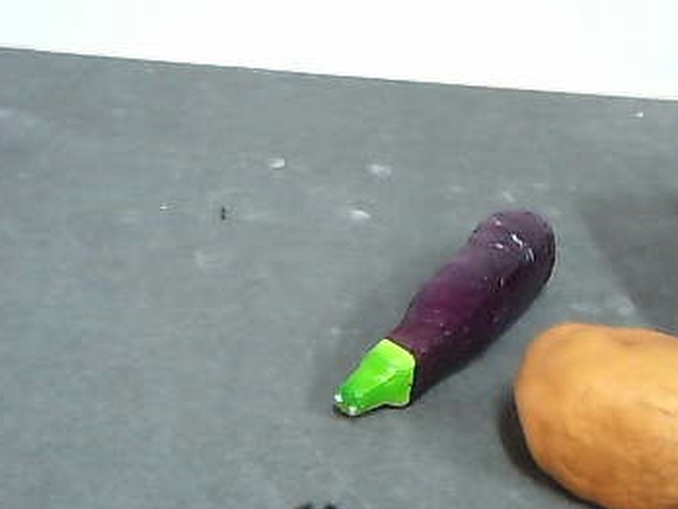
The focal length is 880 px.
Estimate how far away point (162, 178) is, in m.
0.517
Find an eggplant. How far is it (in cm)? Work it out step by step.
Position in the image: (488, 285)
Endpoints: (418, 293), (480, 350)
Apparent size = √((480 - 418)² + (350 - 293)²) = 84 px
Actual size ≈ 3.7 cm
Distance = focal length · actual size / apparent size = 880 · 3.7 / 84 = 38.8 cm
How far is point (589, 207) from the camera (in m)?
0.536
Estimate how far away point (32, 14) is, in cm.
68.4
